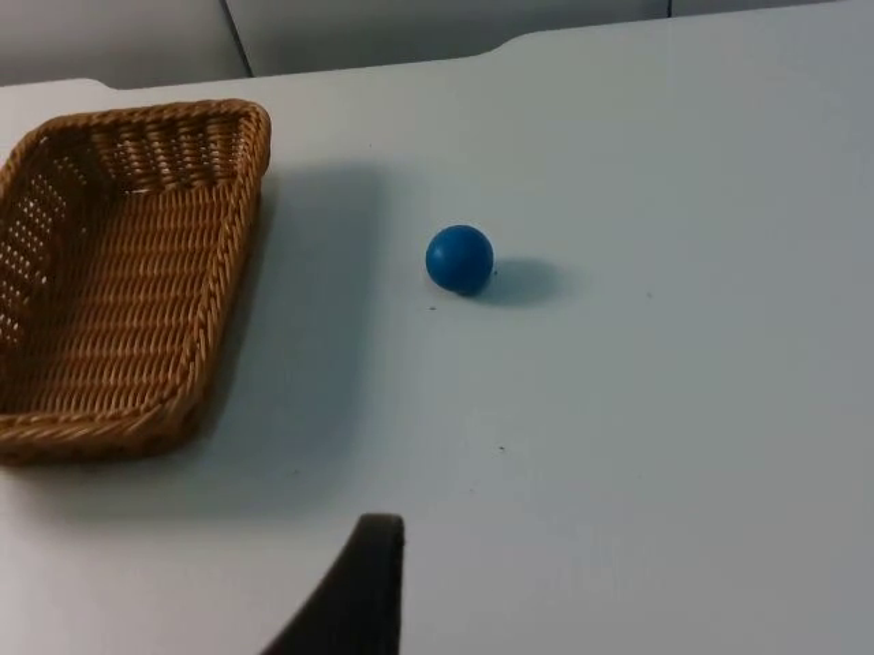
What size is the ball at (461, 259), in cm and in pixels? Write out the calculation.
True size ≈ 4.4 cm
Edges: (429, 243), (491, 274)
Apparent size = √((491 - 429)² + (274 - 243)²) = 69 px
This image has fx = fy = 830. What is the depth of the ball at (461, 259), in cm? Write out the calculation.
Depth = focal length × true size / apparent size = 830 × 4.4 / 69 = 52.9 cm
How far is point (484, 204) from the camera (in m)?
0.598
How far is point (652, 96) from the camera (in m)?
0.650
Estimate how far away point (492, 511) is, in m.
0.434
